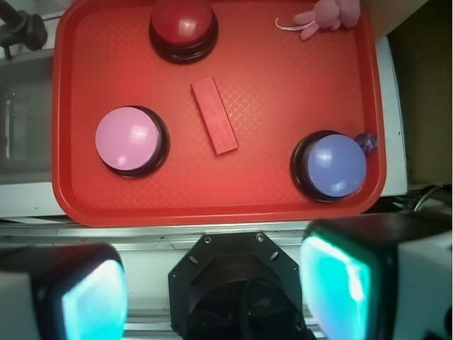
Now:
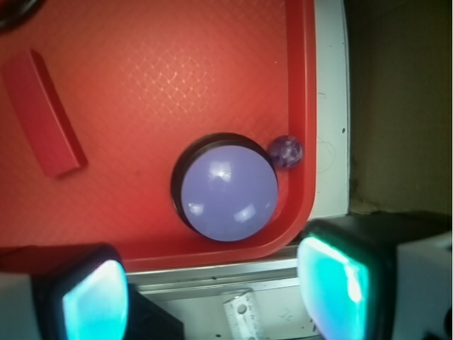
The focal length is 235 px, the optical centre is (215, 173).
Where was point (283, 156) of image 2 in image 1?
[366, 144]
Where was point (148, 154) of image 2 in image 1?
[275, 144]
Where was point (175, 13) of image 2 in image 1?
[293, 60]
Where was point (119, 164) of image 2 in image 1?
[257, 149]
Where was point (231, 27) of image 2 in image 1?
[326, 68]
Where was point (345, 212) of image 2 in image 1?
[405, 190]
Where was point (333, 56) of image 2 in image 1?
[387, 86]
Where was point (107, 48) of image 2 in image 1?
[253, 79]
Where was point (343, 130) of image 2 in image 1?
[399, 133]
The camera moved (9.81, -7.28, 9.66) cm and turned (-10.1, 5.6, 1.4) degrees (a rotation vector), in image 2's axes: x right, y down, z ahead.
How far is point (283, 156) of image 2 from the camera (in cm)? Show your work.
Match in image 1: (366, 144)
Lens distortion: too large to triangulate
Depth by eye ≈ 17.3 cm
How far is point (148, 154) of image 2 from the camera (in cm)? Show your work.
Match in image 1: (275, 144)
Lens distortion: small
With the camera's turn undone = (275, 144) rotated by (10.1, -5.6, -1.4) degrees = (252, 100)
Shift in x = 252 - 148 = 104 px
Pixels from centre = 252 - 215 = 37 px
Depth = (focal length * move right - pixels from centre * move ahead) / shift = (235 * 9.81 - 37 * 9.66) / 104 = (2305.35 - 357.42) / 104 = 1947.93 / 104 = 18.7 cm
